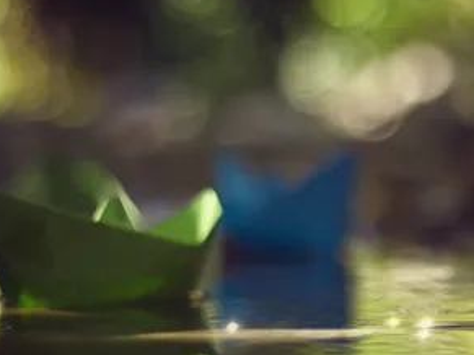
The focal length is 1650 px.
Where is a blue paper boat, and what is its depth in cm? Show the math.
Position in the image: (285, 207)
Endpoints: (222, 207), (349, 207)
Apparent span = 349 − 222 = 127 px
Real span ≈ 10.4 cm
Depth = focal length × real span ÷ apparent span = 1650 × 10.4 ÷ 127 = 135.1 cm
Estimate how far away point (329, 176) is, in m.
1.314
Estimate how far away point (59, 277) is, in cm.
95.4
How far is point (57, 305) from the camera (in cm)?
97.0
